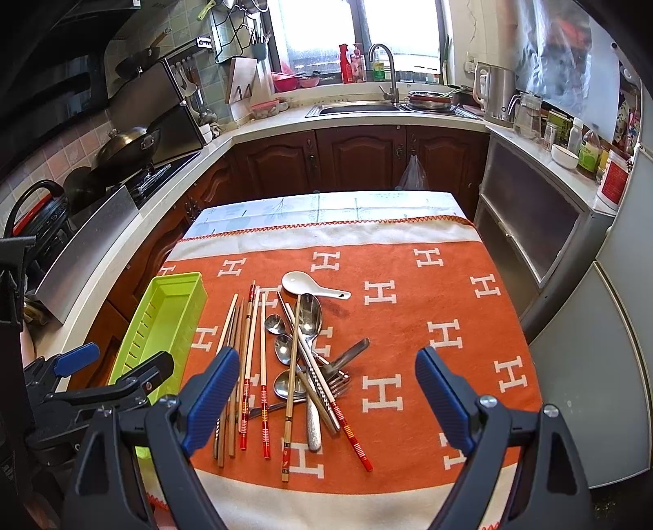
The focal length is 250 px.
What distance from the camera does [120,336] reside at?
0.393 metres

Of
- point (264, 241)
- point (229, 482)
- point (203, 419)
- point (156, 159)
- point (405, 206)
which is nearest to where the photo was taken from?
point (203, 419)

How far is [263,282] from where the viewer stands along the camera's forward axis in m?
0.405

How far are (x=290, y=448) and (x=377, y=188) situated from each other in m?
1.035

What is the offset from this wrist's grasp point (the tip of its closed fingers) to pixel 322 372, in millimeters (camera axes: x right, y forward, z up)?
(-7, 152, -71)

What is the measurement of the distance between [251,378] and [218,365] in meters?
0.220

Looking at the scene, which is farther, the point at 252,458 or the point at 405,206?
the point at 405,206

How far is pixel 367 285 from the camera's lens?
37.3 centimetres

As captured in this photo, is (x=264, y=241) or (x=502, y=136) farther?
(x=502, y=136)

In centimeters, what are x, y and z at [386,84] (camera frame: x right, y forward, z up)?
(32.8, 103.6, 109.4)

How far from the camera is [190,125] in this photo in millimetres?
728

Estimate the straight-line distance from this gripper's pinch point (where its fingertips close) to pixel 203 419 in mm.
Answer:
74

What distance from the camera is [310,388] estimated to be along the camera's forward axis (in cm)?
26.5

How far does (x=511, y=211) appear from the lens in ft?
2.344

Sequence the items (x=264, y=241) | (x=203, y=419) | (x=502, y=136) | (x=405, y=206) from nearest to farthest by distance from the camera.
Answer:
1. (x=203, y=419)
2. (x=264, y=241)
3. (x=405, y=206)
4. (x=502, y=136)

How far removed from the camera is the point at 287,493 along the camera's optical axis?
19.1 centimetres

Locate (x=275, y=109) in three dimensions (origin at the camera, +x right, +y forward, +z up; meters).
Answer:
(-0.271, 1.054, 0.891)

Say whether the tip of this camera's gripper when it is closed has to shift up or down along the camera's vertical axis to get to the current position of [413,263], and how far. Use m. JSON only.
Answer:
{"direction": "up", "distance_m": 0.066}

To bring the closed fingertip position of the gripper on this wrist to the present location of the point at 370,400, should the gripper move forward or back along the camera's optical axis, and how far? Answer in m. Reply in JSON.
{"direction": "forward", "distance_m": 0.130}

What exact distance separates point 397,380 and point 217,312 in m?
0.286

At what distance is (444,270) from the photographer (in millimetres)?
375

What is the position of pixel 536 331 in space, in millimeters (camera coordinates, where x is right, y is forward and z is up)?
(773, 672, -187)

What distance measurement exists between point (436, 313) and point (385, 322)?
7.6cm

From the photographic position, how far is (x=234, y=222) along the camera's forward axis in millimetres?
554

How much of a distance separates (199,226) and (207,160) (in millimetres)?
318

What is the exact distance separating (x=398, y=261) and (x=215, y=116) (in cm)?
114.0

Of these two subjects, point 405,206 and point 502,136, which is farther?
point 502,136
